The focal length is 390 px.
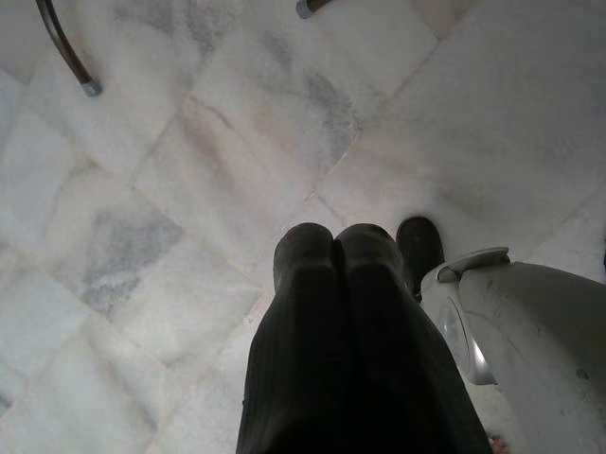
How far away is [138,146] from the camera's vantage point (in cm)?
67.4

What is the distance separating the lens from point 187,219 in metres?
0.674

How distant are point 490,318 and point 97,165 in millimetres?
695

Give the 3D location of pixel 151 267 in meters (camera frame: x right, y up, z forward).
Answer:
(-0.280, -0.074, 0.697)

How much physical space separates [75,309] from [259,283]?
37.4 cm

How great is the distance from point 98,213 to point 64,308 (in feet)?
0.675

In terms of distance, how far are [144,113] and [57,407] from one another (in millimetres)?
607

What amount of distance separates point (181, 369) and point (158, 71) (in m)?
0.527

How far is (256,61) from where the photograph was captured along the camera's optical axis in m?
0.625

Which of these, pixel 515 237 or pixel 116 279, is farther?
pixel 116 279

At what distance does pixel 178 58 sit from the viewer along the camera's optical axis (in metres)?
0.645

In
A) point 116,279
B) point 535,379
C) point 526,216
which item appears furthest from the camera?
point 116,279

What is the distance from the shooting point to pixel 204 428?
0.715m

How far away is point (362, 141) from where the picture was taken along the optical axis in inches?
24.02

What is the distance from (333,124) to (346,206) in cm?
13.2

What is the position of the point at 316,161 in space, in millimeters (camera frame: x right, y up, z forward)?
(15, 104, 625)

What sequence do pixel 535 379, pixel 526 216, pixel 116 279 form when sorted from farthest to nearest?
pixel 116 279 → pixel 526 216 → pixel 535 379

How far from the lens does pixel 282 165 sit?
2.085ft

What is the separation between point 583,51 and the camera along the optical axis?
55.2 centimetres

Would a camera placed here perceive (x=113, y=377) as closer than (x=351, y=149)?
No

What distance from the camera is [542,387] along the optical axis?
0.514 feet

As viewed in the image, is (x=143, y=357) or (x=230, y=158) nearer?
(x=230, y=158)

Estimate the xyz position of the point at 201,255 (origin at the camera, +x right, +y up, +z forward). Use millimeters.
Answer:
(-184, -51, 677)
